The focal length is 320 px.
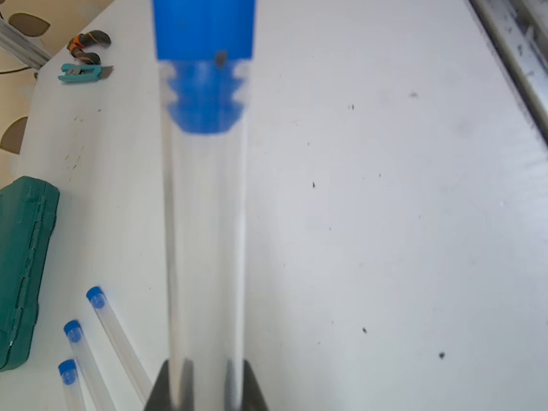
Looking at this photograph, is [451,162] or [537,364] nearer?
[537,364]

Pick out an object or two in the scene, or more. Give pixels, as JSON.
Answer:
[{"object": "blue stopper", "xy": [203, 18]}, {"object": "clear test tube", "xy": [205, 232]}]

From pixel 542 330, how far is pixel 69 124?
595 mm

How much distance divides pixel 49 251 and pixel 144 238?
19.4 centimetres

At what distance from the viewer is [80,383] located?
1.012 feet

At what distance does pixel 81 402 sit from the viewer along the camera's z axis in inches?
11.82

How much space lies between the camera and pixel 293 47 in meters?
0.319

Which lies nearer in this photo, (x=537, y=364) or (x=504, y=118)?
(x=537, y=364)

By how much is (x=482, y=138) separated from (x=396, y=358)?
137mm

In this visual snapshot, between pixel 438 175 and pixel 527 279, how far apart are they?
6.8 cm

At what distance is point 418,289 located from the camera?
21.8cm

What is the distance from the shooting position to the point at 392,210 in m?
0.238

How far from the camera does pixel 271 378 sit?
0.773 ft

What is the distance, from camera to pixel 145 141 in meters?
0.379

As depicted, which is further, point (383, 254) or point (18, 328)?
point (18, 328)

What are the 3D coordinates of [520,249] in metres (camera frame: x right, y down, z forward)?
(0.128, 0.022, 0.206)

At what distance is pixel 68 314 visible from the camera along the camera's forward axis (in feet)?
1.142

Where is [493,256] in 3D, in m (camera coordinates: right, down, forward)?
(0.118, 0.026, 0.210)
